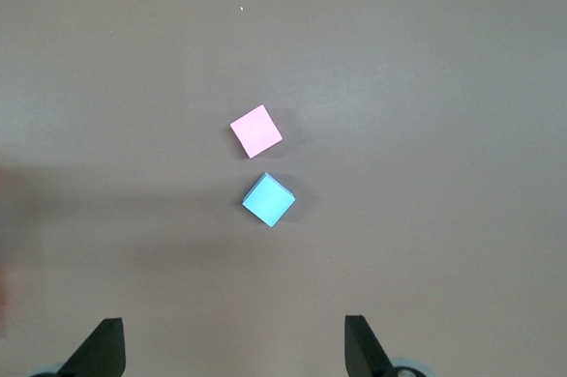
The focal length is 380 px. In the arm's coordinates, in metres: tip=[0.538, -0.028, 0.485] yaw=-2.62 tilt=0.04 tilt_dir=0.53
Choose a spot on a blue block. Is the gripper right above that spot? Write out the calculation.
Blue block: pixel (269, 199)
Where the gripper would land: (261, 193)
Error right in the picture: about 0.014 m
Error up in the picture: about -0.010 m
Picture right, in the arm's axes = (cos(yaw), sin(yaw)) = (cos(-2.62), sin(-2.62)) = (-0.867, -0.498)
Picture up, in the arm's axes = (-sin(yaw), cos(yaw)) = (0.498, -0.867)
Move = error right * picture right + error up * picture up = 0.014 * (-0.867, -0.498) + (-0.010) * (0.498, -0.867) = (-0.017, 0.002) m
New position = tip + move = (0.538, -0.028) + (-0.017, 0.002) = (0.521, -0.026) m
Length of the move = sqrt((-0.017)^2 + 0.002^2) = 0.017 m
Lined up (within 0.02 m)? 0.017 < 0.02, so yes
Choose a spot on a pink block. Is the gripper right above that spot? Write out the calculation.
Pink block: pixel (255, 131)
Where the gripper would land: (261, 193)
Error right in the picture: about -0.006 m
Error up in the picture: about 0.096 m
Picture right, in the arm's axes = (cos(yaw), sin(yaw)) = (cos(-2.62), sin(-2.62)) = (-0.867, -0.498)
Picture up, in the arm's axes = (-sin(yaw), cos(yaw)) = (0.498, -0.867)
Move = error right * picture right + error up * picture up = -0.006 * (-0.867, -0.498) + 0.096 * (0.498, -0.867) = (0.053, -0.080) m
New position = tip + move = (0.538, -0.028) + (0.053, -0.080) = (0.591, -0.108) m
Length of the move = sqrt(0.053^2 + (-0.080)^2) = 0.096 m
Lined up (within 0.02 m)? 0.096 >= 0.02, so no
